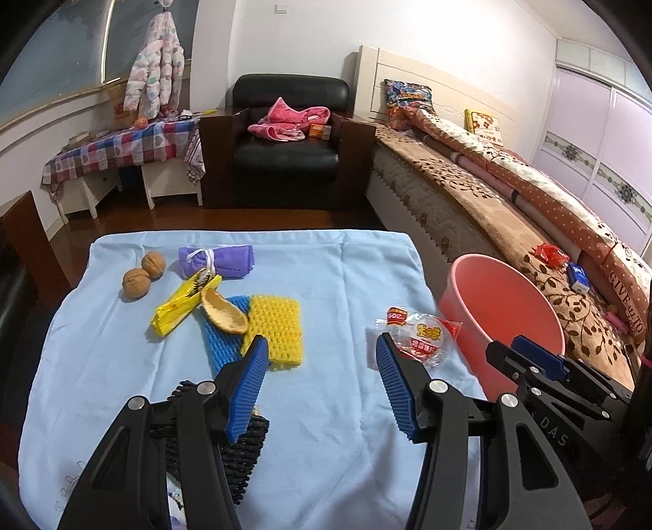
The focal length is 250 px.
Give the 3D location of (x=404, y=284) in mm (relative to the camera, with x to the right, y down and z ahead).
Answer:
(109, 11, 329)

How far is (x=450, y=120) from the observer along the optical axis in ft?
5.264

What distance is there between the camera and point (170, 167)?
3.754ft

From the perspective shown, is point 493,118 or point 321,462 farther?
point 493,118

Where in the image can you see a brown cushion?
[630,293]

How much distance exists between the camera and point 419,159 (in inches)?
35.82

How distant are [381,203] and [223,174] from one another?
84.7cm

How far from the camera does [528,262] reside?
0.437 m

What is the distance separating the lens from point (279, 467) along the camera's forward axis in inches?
6.12

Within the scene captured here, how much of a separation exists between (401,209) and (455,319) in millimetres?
859

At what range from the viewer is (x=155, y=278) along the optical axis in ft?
0.893

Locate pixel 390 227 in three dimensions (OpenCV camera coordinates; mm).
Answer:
(314, -233, 1154)

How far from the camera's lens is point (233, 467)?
0.421 feet

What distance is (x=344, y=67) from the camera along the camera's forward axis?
1398mm

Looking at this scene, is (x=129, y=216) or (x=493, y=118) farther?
(x=493, y=118)

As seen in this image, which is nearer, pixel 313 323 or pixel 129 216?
pixel 313 323

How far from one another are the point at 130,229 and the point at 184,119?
70.7 cm

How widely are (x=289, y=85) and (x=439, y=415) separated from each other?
1847 millimetres
